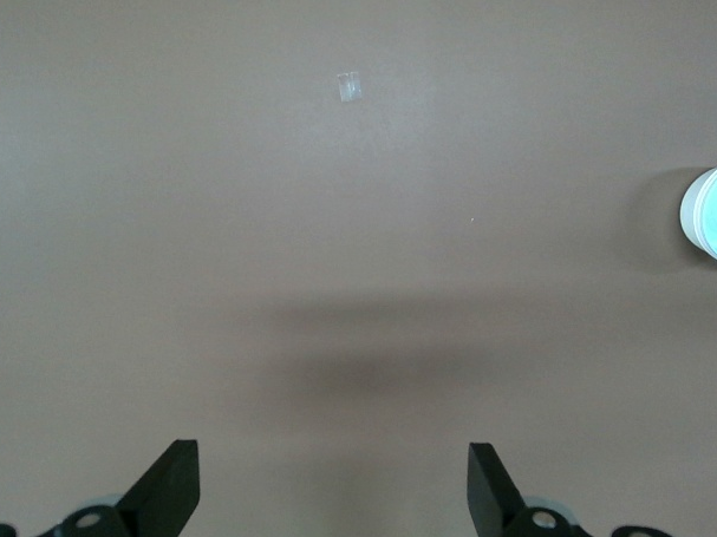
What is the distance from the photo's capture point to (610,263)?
538mm

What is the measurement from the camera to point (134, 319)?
58.9 centimetres

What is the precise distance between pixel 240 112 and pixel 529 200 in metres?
0.351

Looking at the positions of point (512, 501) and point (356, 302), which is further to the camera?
point (356, 302)

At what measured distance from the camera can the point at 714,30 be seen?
48.8 centimetres

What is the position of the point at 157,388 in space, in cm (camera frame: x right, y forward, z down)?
(-26.7, 60.4, 16.0)

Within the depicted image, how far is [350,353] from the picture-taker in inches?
22.77

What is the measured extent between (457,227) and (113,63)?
1.454 ft

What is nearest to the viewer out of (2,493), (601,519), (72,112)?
(72,112)

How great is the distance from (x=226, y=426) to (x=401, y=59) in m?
0.508

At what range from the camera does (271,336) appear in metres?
0.581

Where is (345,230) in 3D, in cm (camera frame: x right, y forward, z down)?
(-1.6, 55.1, -4.5)

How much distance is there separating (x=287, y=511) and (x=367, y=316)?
0.304 metres

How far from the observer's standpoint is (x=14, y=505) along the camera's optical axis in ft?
2.137

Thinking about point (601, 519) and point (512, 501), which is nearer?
point (512, 501)

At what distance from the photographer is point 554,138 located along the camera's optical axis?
0.518 meters

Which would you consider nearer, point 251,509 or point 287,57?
point 287,57

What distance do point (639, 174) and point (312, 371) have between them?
1.493 ft

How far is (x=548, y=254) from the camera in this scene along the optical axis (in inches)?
21.30

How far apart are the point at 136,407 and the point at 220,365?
0.136 metres

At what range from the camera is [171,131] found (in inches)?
21.41

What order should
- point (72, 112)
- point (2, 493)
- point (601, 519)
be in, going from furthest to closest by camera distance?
point (2, 493), point (601, 519), point (72, 112)

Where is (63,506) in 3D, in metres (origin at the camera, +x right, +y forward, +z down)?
(-0.422, 0.646, 0.341)
